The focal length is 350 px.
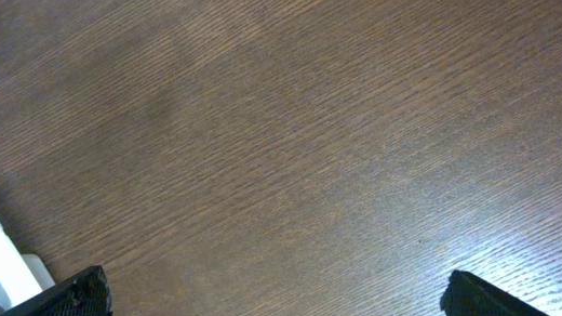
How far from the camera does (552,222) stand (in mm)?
244

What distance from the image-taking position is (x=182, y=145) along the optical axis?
0.25 meters

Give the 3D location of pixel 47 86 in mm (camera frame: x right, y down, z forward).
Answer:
(-169, -52, 249)

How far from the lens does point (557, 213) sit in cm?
24.4

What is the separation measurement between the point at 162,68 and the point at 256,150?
3.50 inches

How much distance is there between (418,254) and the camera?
0.806 feet

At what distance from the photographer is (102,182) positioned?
0.817 ft

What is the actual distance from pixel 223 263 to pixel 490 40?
24.3 cm

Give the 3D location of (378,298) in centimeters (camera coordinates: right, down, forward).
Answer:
(6.9, 9.8, 24.6)

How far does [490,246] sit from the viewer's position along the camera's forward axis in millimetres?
245

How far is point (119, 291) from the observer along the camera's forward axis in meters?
0.25

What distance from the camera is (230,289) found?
0.25 m

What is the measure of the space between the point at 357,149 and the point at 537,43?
0.14 meters

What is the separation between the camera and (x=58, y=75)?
24.9 cm

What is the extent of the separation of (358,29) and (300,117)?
2.88 inches

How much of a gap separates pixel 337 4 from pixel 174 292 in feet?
0.77

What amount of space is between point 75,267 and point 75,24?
175 millimetres

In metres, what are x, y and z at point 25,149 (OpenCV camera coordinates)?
(-0.185, -0.006, 0.250)
